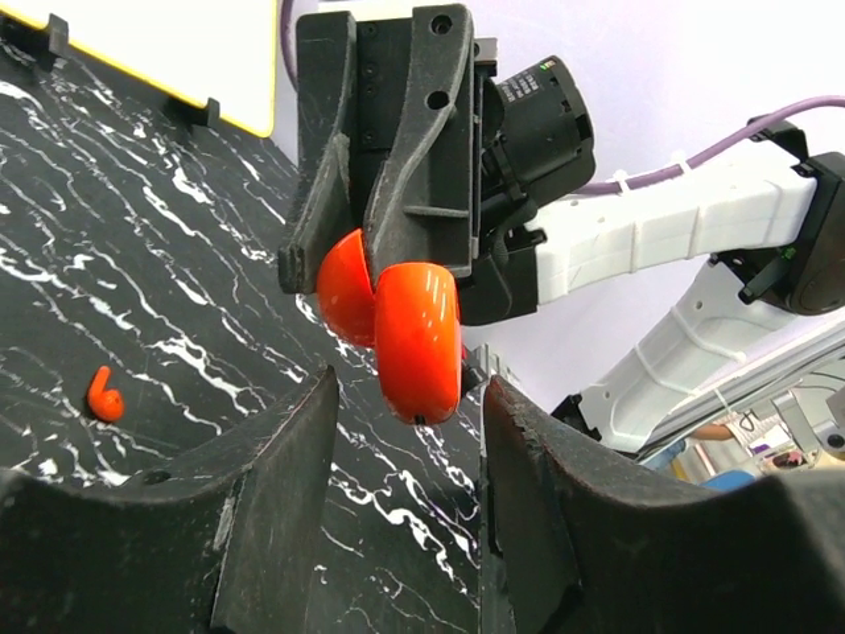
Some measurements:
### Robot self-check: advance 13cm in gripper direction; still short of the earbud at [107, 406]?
No.

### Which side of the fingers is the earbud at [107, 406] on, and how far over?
Left: 15.8cm.

